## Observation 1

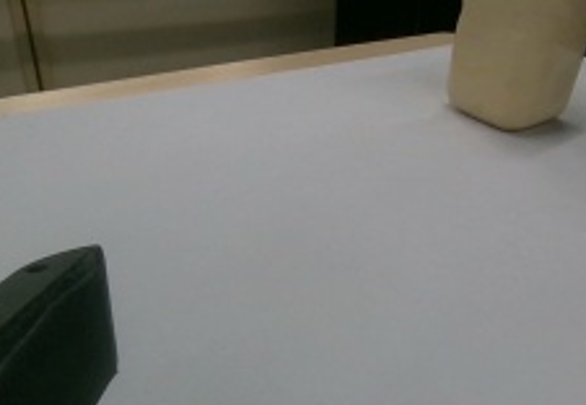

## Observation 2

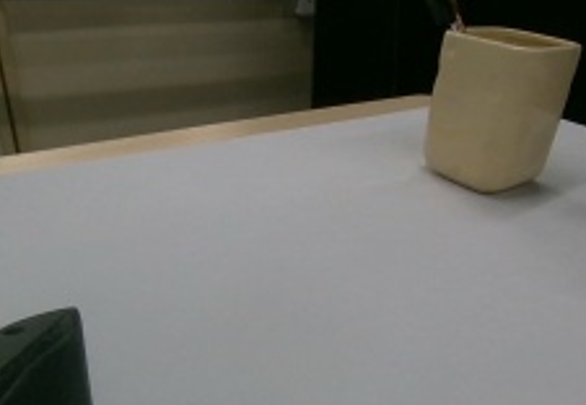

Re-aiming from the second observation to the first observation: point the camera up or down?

Down.

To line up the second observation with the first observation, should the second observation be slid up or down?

Up.

